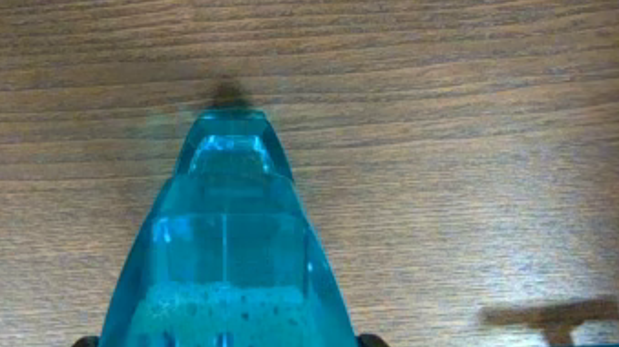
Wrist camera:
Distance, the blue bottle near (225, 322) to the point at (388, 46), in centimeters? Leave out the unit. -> 14.2
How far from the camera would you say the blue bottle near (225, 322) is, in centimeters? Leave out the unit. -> 7.3
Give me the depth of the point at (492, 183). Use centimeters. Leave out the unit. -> 20.9
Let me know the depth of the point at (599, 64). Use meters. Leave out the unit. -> 0.203
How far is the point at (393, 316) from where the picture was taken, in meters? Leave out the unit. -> 0.217
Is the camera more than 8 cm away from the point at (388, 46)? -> yes
